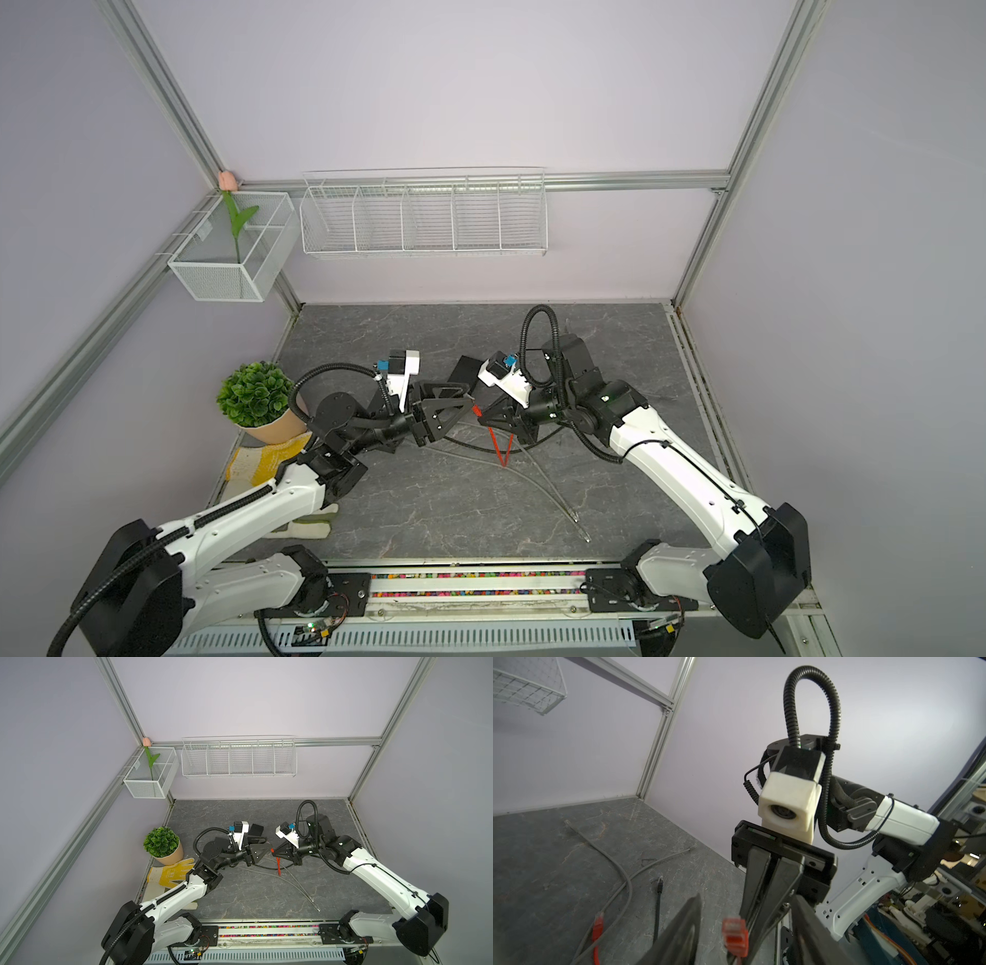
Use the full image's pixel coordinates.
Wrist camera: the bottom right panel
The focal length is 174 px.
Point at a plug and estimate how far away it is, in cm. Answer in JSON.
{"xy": [734, 936], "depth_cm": 9.3}
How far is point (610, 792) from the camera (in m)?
0.66
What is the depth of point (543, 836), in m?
0.40
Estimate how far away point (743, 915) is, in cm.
12.7
